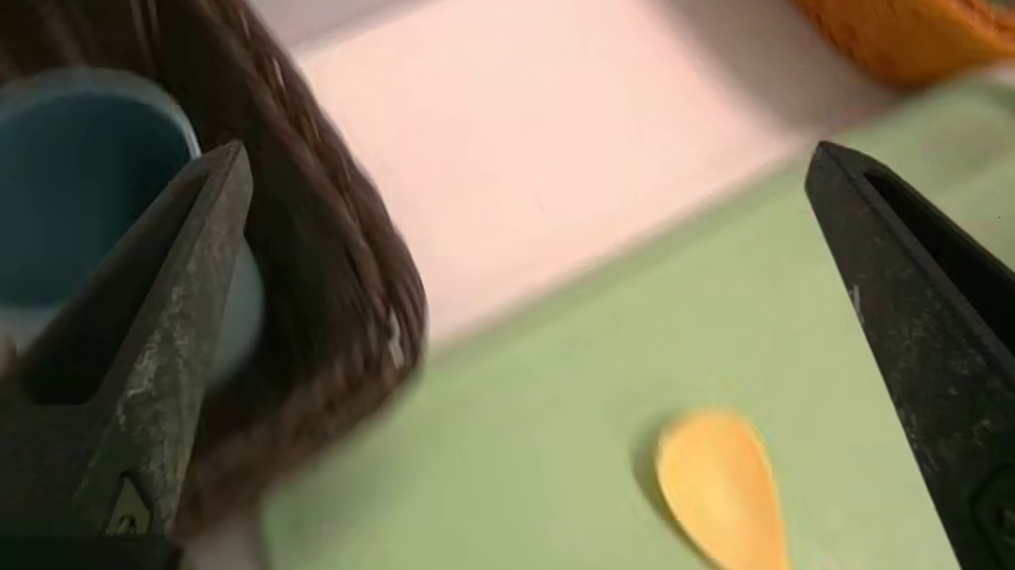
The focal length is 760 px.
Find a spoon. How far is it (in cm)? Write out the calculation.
Pixel: (708, 459)
Endpoints: (676, 520), (777, 495)
Size in pixels = sqrt((777 - 676)^2 + (520 - 495)^2) = 104 px
True size: about 3.8 cm
Depth = focal length * true size / size in pixels = 760 * 3.8 / 104 = 27.8 cm
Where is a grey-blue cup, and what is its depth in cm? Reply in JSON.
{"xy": [52, 164], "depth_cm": 22.0}
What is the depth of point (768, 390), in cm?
28.9
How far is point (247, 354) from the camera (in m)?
0.29
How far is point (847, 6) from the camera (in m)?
0.34
